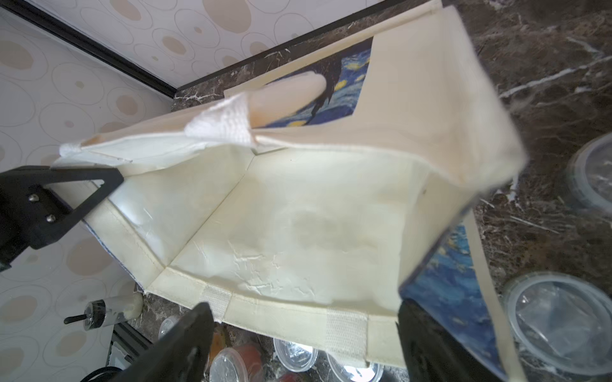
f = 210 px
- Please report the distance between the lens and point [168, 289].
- Approximately 247 mm
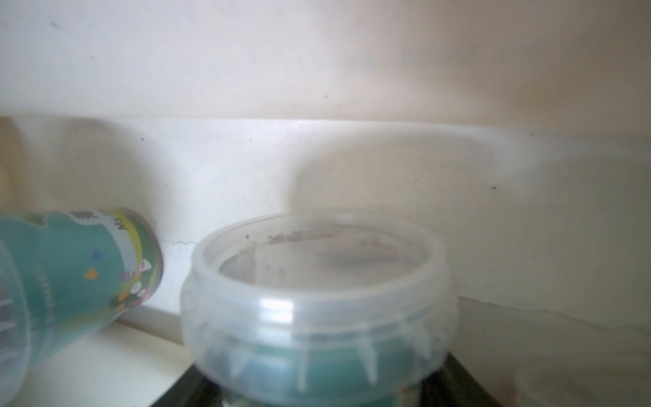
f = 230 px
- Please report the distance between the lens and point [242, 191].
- Approximately 114 mm
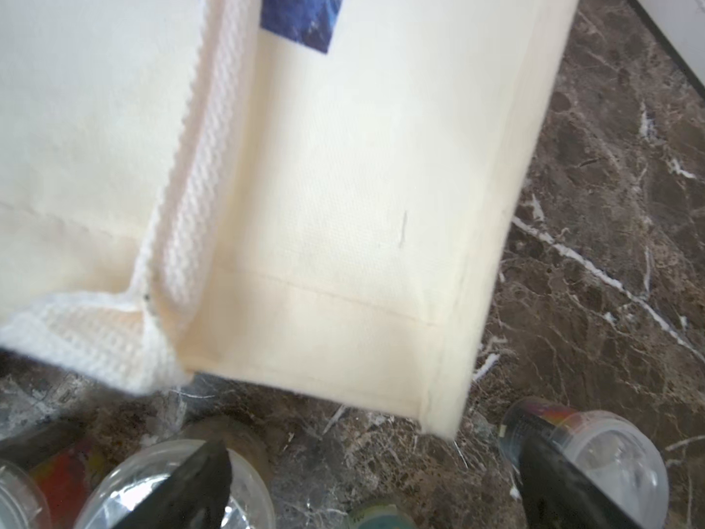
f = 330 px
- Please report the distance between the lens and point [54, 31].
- Approximately 96 mm
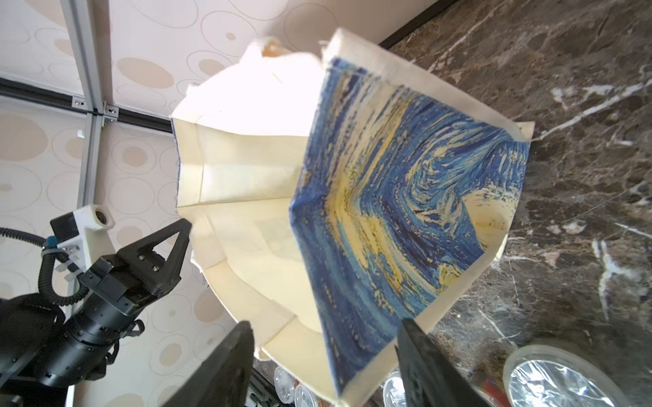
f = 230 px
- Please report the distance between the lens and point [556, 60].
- Approximately 251 mm
